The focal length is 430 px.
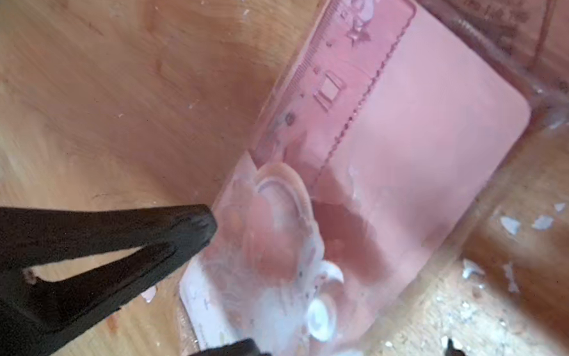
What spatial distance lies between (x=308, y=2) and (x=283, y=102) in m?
0.04

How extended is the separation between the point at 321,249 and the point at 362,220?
0.02 m

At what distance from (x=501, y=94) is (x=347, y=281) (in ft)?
0.26

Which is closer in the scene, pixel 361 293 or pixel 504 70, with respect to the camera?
pixel 504 70

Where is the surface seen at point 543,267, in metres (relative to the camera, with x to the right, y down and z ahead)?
(0.067, 0.022, 0.103)

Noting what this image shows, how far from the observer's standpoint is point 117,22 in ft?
0.81

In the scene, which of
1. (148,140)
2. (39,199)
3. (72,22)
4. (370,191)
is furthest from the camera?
(39,199)

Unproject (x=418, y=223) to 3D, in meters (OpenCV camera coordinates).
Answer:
(0.042, 0.013, 0.128)

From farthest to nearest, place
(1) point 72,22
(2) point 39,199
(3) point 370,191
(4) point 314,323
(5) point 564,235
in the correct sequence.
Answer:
(2) point 39,199
(1) point 72,22
(4) point 314,323
(3) point 370,191
(5) point 564,235

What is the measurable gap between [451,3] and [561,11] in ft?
0.10

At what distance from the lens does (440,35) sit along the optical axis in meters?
0.12

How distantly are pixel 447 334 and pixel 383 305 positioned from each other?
2.2 cm

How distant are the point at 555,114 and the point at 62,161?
29.5cm

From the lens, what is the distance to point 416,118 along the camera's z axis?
0.12 meters

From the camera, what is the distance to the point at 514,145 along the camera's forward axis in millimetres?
105

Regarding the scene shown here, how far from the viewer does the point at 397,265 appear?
0.443 feet

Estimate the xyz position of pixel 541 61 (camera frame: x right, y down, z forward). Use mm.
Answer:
(65, -27, 97)

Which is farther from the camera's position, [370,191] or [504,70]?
[370,191]

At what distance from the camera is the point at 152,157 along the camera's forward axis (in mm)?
231

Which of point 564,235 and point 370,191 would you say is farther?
point 370,191

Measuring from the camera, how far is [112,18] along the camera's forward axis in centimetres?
24.9

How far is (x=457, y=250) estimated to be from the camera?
0.12 meters

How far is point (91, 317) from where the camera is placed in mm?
161
